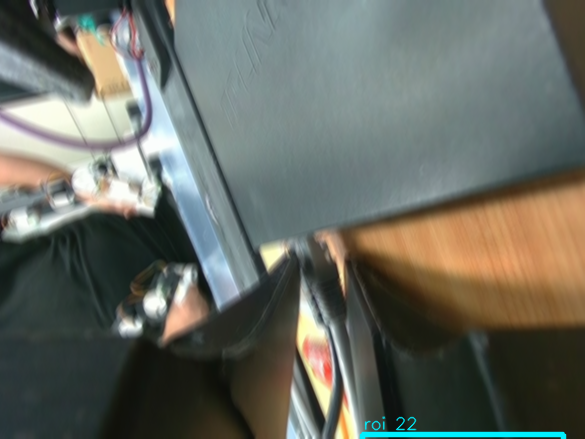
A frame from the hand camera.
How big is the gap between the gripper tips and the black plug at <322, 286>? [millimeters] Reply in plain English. Roughly 10 millimetres.
